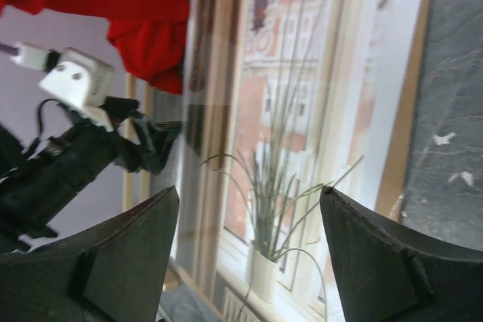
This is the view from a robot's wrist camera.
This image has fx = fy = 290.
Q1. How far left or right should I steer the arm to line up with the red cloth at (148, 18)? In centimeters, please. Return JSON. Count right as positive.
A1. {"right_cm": -11.9}

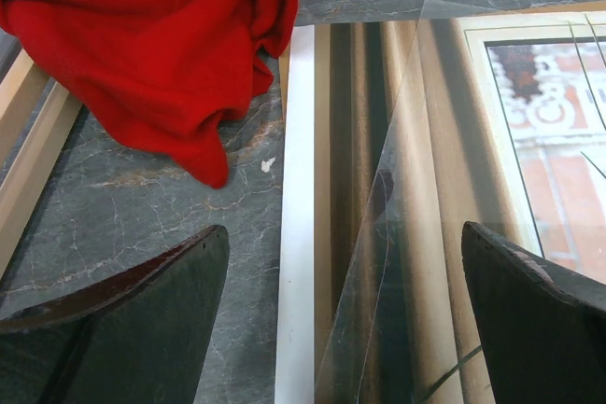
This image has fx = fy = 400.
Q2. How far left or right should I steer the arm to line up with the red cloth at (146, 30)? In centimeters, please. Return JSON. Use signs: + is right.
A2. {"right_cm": -10.3}

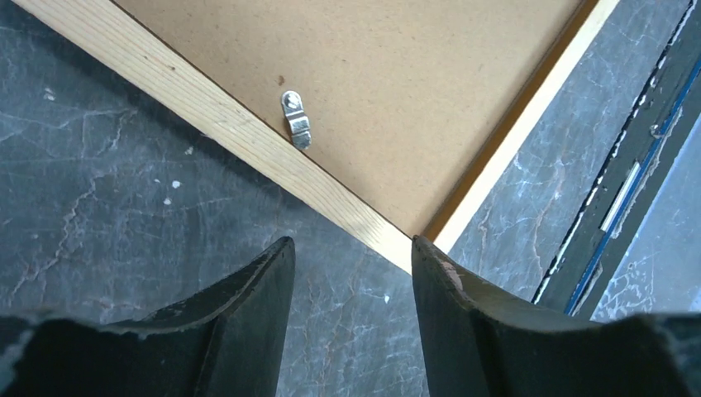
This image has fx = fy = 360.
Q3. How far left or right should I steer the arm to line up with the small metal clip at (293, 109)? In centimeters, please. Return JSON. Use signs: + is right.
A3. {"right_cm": -2.2}

